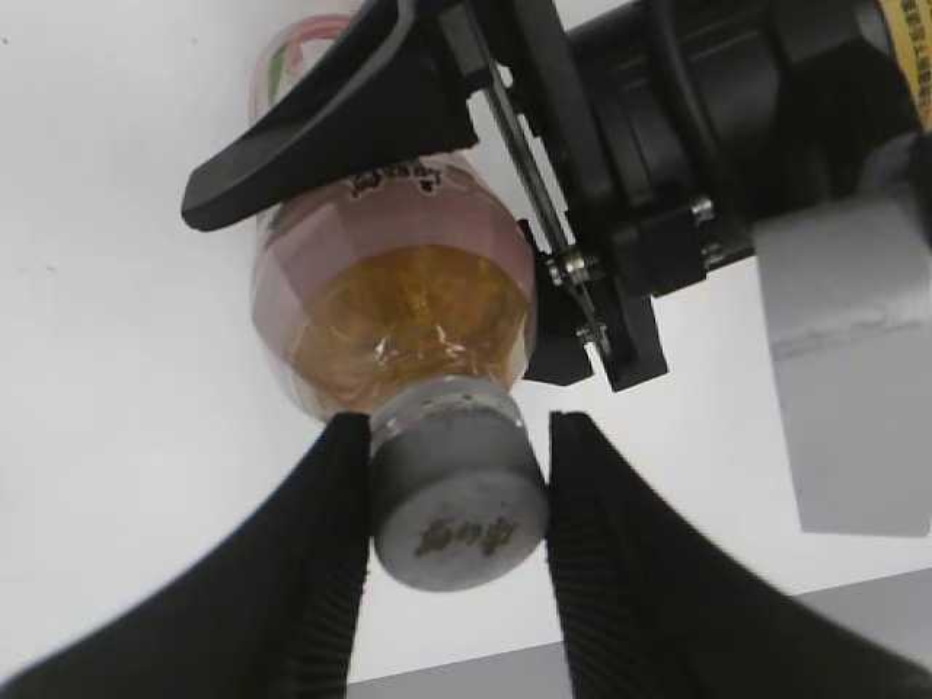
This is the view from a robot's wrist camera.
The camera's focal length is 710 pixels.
(1) Estimate the white cap's real width, not how big it looks in the image. Reply in plain English.
Solution: The span of the white cap from edge to edge is 2.7 cm.
(2) Checking: how far is the white cap from my camera right now? Reply in plain English.
Solution: The estimated depth of the white cap from the camera is 11.0 cm.
